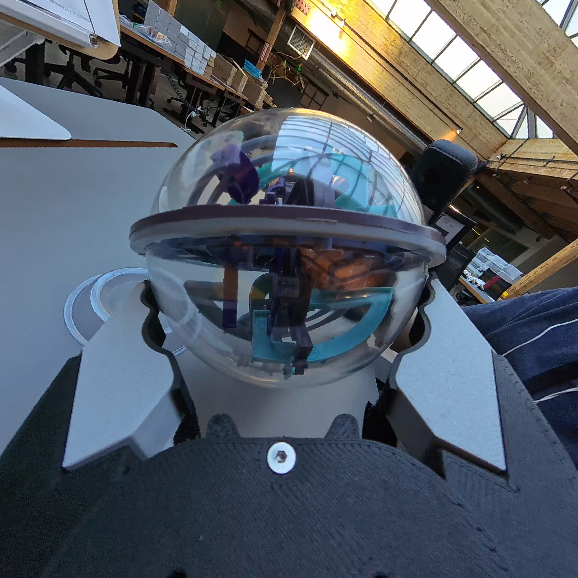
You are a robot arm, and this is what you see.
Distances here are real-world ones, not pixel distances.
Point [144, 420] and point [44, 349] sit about 0.183 m from each other.
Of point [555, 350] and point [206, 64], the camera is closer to point [555, 350].
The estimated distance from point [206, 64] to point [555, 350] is 3.900 m.
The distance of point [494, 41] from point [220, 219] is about 5.078 m.
